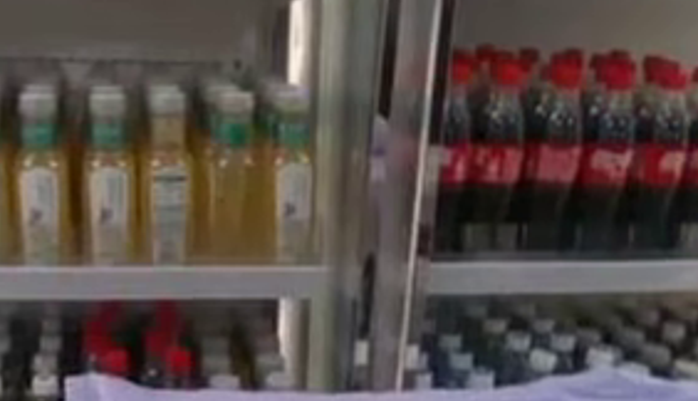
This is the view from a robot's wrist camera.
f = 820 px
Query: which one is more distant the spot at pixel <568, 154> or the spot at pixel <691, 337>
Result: spot at pixel <691, 337>
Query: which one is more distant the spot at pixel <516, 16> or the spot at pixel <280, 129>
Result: spot at pixel <516, 16>
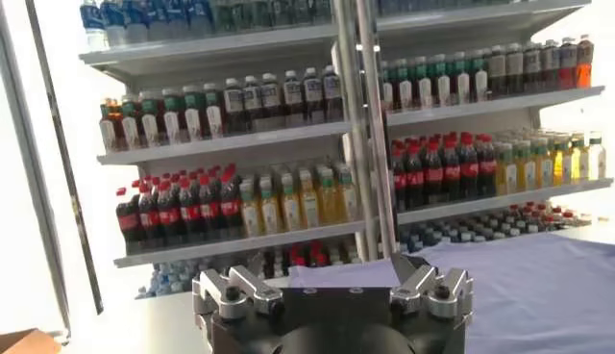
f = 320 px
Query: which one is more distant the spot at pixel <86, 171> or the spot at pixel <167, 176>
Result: spot at pixel <86, 171>
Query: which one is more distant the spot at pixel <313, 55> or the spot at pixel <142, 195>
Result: spot at pixel <313, 55>
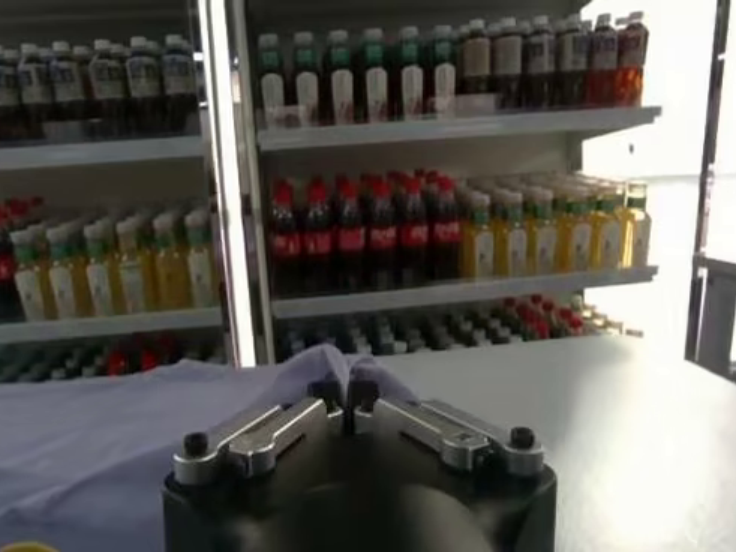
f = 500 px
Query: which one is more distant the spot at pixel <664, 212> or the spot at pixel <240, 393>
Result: spot at pixel <664, 212>
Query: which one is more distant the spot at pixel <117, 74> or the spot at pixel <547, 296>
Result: spot at pixel <547, 296>
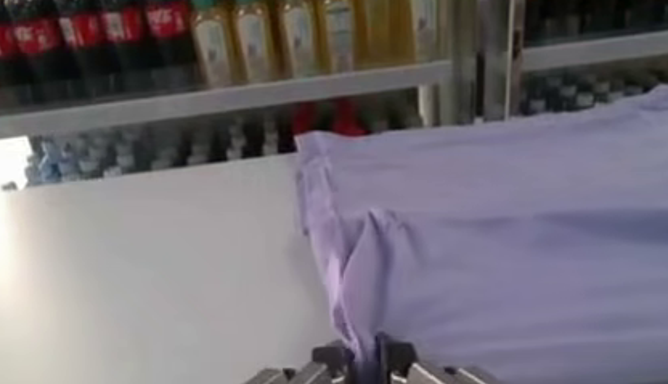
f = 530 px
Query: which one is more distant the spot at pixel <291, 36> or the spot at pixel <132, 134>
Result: spot at pixel <132, 134>
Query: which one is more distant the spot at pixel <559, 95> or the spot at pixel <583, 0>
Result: spot at pixel <559, 95>
